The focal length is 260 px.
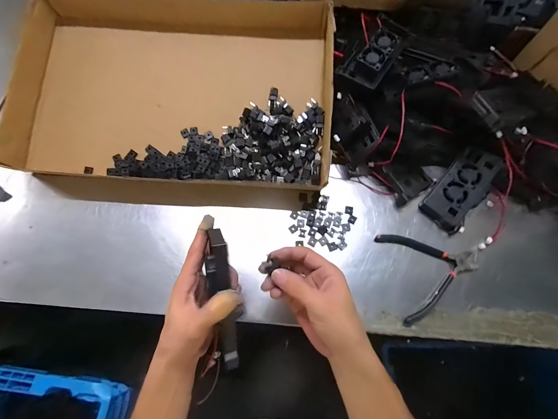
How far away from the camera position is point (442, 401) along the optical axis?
91.3 cm

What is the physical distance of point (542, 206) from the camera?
42.7cm

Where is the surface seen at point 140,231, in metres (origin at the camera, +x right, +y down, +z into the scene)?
(-0.223, 0.035, 0.423)

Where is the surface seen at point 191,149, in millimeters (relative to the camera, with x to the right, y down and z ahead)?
(-148, -101, 446)

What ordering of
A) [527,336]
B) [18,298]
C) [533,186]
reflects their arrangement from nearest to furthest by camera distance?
[527,336] → [18,298] → [533,186]

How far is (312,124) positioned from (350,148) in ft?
0.24

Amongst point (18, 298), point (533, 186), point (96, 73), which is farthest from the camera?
point (96, 73)

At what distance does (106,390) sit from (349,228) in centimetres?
54.5

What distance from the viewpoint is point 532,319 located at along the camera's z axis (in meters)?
0.38

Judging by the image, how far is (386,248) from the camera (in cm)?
41.0

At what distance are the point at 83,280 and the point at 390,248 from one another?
1.574ft

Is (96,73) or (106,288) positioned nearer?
(106,288)

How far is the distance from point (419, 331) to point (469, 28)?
0.51m

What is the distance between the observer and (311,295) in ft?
0.87

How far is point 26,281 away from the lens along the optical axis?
0.40 meters

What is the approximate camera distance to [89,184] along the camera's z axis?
1.421ft

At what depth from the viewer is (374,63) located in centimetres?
41.6

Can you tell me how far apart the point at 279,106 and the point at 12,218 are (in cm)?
47.6

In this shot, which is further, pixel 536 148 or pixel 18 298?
pixel 536 148

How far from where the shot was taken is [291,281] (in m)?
0.27

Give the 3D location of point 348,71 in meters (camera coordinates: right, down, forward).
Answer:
(0.114, -0.225, 0.428)

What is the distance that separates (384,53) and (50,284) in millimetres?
636

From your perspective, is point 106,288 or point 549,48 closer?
point 106,288
